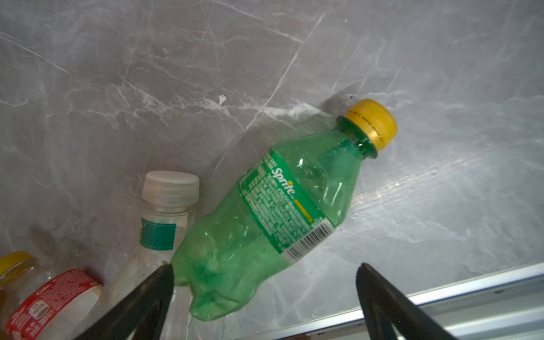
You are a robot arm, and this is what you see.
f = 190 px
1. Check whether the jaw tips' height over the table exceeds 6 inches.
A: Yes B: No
B
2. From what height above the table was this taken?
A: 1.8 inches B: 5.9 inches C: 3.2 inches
B
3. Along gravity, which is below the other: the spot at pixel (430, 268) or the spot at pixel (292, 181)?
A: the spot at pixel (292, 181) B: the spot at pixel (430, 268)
B
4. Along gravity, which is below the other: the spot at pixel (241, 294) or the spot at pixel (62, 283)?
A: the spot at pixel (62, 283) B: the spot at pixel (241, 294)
A
